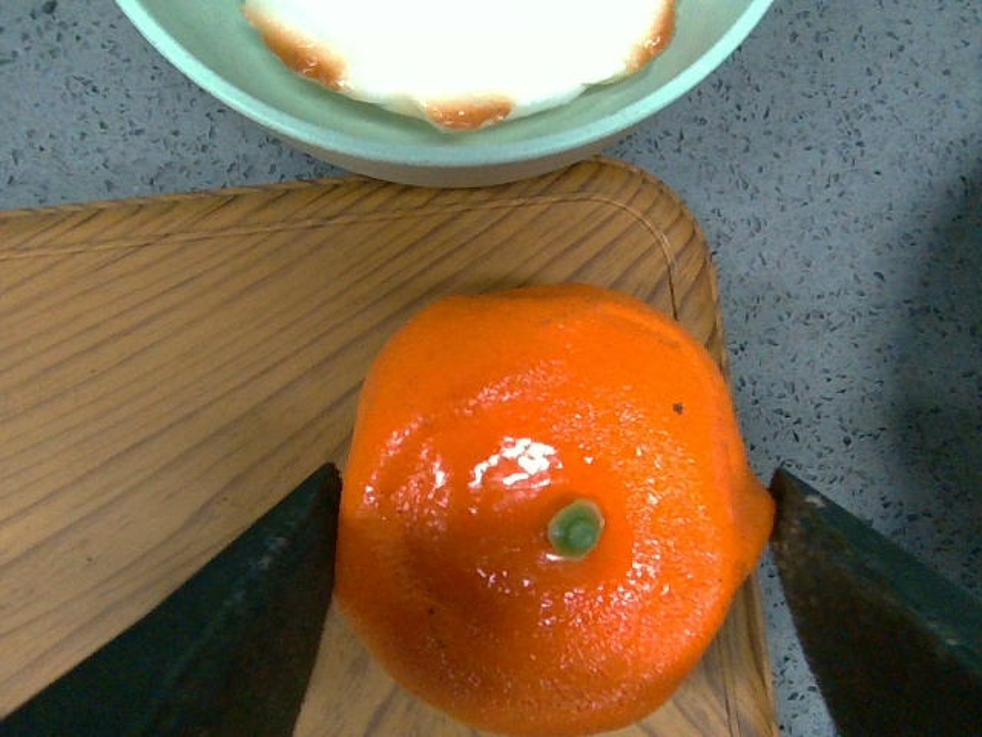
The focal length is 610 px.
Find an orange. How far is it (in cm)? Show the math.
Location: (553, 508)
Opposite edges: (428, 702), (652, 308)
Apparent size = √((652 − 428)² + (702 − 308)²) = 453 px
Real size ≈ 6.6 cm
Distance from the camera = focal length × real size ÷ apparent size = 610 × 6.6 ÷ 453 = 8.9 cm
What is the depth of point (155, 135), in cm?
15.5
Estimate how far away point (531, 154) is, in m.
0.101
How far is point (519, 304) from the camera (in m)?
0.092
